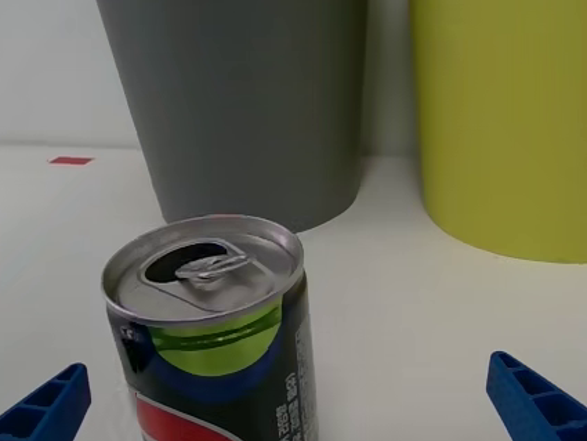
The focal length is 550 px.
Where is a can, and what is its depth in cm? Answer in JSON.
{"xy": [217, 402], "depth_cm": 12.8}
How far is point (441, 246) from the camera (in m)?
0.346
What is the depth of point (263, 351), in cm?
12.7
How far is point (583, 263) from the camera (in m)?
0.314
